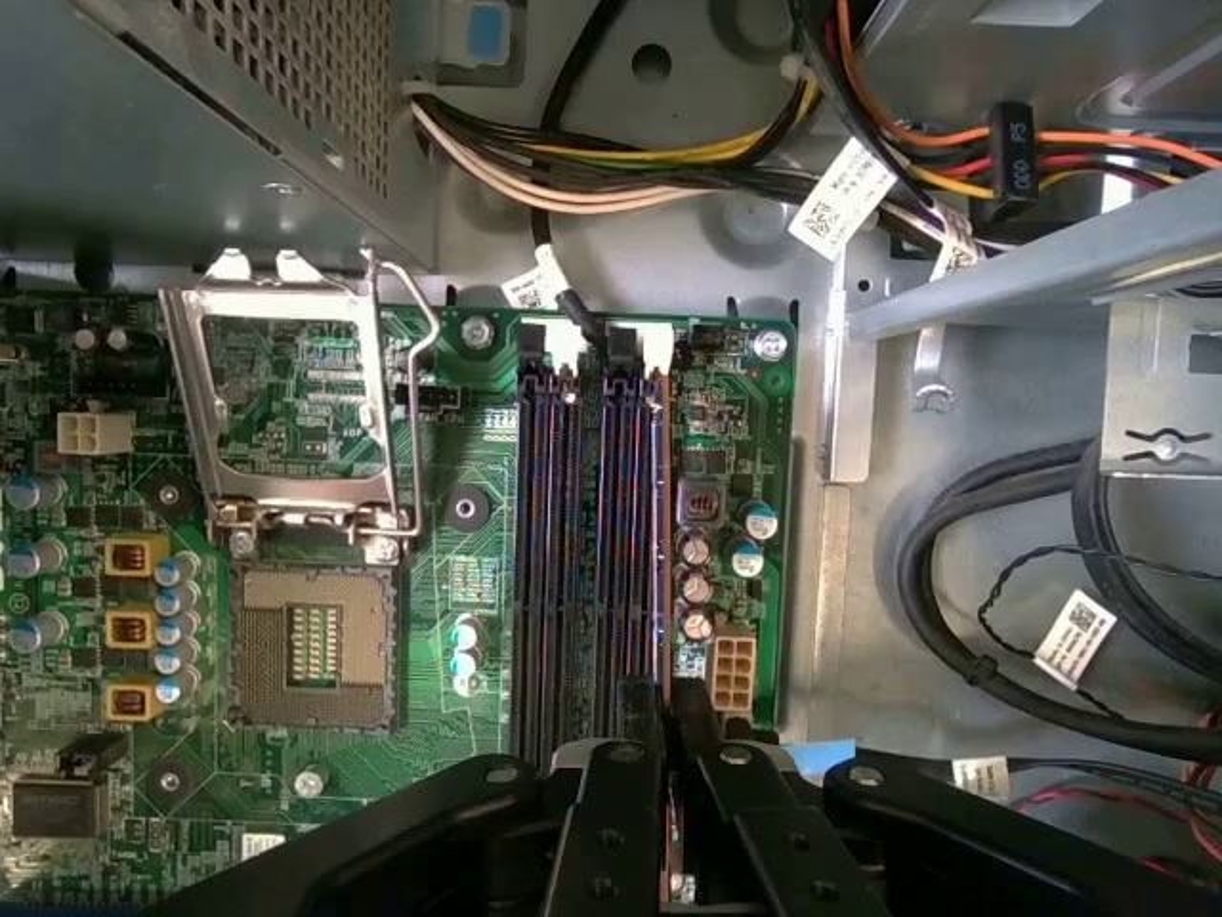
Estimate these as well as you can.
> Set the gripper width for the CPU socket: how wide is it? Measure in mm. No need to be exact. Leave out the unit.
40
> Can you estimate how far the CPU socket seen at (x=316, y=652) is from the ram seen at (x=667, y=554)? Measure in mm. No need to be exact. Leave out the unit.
93
